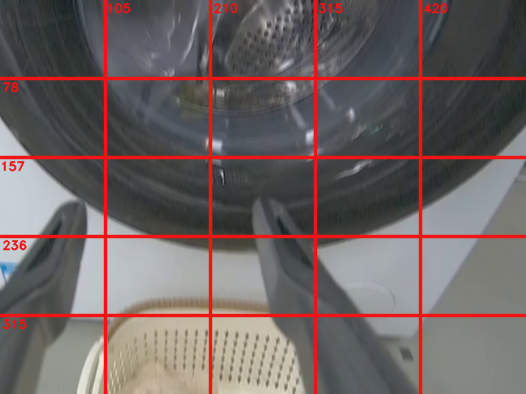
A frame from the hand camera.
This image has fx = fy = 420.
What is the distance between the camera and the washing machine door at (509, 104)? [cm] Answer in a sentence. The distance from the camera to the washing machine door at (509, 104) comes out to 37.5 centimeters.
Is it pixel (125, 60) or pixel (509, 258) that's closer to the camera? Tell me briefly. Depth-wise, of pixel (125, 60) and pixel (509, 258), the nearer is pixel (125, 60).
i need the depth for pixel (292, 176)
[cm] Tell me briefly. Pixel (292, 176) sits 42.4 centimeters from the camera.
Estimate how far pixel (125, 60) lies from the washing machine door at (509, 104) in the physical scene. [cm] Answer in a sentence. The vector from the washing machine door at (509, 104) to pixel (125, 60) has a length of 33.3 centimeters.
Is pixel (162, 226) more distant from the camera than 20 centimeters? Yes
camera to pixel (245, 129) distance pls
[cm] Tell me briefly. Looking through the camera, pixel (245, 129) is about 44.7 centimeters away.
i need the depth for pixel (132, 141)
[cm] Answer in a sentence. From the viewpoint of this photo, pixel (132, 141) is 39.5 centimeters away.
